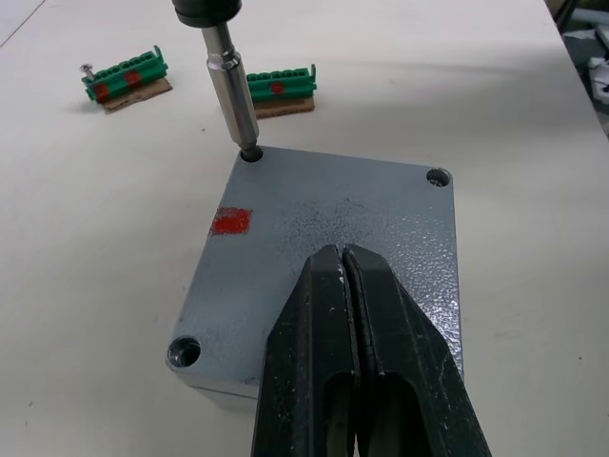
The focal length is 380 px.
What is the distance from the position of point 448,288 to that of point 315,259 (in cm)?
3.5

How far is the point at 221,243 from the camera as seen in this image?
10.5 cm

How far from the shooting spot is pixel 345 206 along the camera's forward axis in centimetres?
11.3

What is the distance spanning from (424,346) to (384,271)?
2.6 centimetres

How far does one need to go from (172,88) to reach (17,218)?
0.370 ft

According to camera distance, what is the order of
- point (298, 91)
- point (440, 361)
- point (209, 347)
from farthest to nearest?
point (298, 91) → point (209, 347) → point (440, 361)

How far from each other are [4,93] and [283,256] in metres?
0.24

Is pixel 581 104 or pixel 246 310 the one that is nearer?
pixel 246 310

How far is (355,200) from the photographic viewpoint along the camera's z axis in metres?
0.11

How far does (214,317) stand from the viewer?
94 mm

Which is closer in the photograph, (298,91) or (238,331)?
(238,331)

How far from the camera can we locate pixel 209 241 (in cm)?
10.5

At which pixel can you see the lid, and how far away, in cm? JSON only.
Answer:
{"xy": [295, 214], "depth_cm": 11.2}

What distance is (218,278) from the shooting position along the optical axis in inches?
3.91

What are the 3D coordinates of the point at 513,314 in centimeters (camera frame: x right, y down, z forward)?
(8.2, 3.5, 14.7)

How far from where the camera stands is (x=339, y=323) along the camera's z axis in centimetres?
6.7

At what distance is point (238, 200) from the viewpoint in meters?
0.11

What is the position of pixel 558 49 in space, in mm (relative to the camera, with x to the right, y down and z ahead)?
(177, -125, 259)
